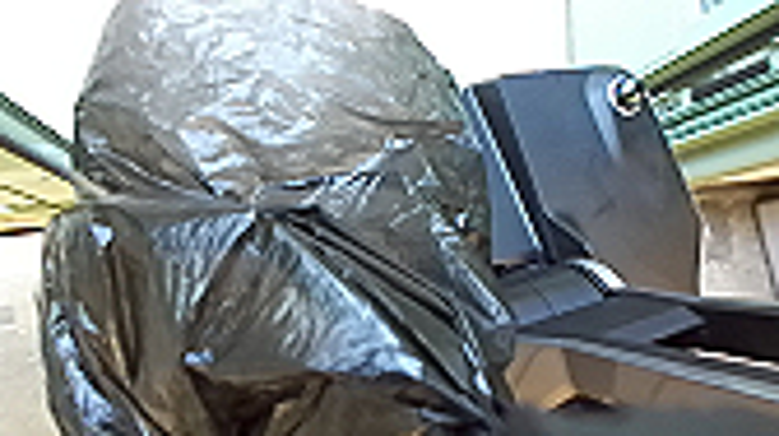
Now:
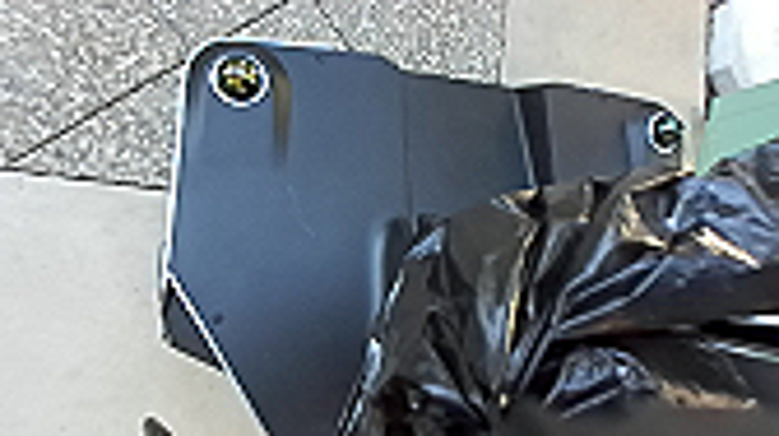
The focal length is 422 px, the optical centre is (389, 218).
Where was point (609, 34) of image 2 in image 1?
out of view
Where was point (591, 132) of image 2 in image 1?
[554, 114]
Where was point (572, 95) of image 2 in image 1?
[527, 81]
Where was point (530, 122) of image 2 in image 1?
[493, 119]
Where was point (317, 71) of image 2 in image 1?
hidden
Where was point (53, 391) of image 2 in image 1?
out of view
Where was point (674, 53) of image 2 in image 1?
out of view
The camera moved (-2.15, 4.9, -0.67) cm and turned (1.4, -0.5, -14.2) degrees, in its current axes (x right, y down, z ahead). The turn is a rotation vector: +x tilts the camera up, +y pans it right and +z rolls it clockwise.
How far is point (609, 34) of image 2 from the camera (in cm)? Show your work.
Match in image 1: out of view, so can't triangulate
Estimated depth: about 96.0 cm
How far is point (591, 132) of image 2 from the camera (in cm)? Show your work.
Match in image 1: (554, 114)
Lens distortion: small
Corrected for the turn = (554, 114) rotated by (-1.4, 0.5, 14.2) degrees = (577, 168)
Shift in y = 168 - 132 = 36 px
Pixels from centre = 168 - 218 = -50 px
Depth = (focal length * move down - pixels from centre * move ahead) / shift = (422 * 4.9 - (-50) * (-0.67)) / 36 = (2067.8 - 33.5) / 36 = 2034.3 / 36 = 56.5 cm
